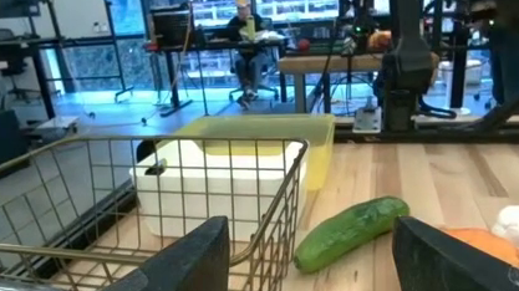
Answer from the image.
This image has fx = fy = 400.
depth to the green cucumber (metres) = 0.416
required jaw opening for the green cucumber (metres) = 0.038
